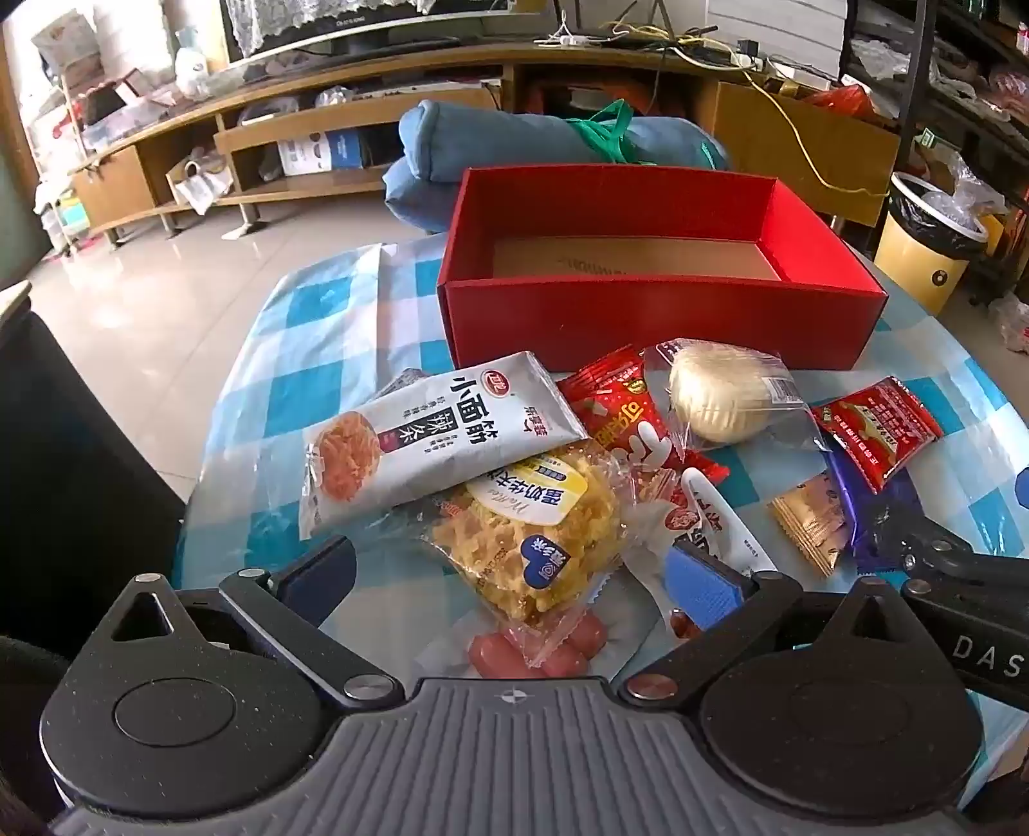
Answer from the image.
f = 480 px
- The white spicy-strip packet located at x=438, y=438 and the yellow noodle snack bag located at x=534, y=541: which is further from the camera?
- The white spicy-strip packet.
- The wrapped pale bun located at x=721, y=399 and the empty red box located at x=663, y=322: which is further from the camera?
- The empty red box.
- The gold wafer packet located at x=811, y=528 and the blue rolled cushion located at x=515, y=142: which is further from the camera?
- The blue rolled cushion.
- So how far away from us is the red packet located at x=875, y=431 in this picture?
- 22.2 centimeters.
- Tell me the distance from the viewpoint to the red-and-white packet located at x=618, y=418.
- 24.2 centimeters.
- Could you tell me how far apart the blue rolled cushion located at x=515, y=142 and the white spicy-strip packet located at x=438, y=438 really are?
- 32.2 centimeters.
